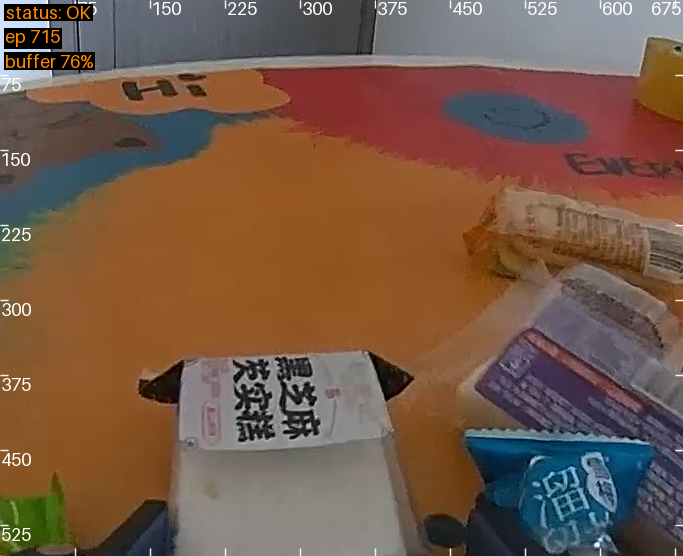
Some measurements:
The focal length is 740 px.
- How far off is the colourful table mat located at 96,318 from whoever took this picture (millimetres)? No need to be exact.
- 234 millimeters
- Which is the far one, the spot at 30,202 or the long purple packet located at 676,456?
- the spot at 30,202
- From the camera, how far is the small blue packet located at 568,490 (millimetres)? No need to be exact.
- 141 millimeters
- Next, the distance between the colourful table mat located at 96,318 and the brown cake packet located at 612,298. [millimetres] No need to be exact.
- 170 millimeters
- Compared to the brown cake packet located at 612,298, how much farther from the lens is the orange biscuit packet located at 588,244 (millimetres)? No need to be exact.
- 35 millimeters
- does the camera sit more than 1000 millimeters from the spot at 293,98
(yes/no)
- no
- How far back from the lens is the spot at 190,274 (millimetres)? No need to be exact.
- 262 millimeters
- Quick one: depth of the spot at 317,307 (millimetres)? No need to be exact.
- 251 millimeters
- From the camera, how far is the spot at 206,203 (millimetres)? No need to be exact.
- 309 millimeters
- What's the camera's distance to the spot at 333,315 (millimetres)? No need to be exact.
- 247 millimeters
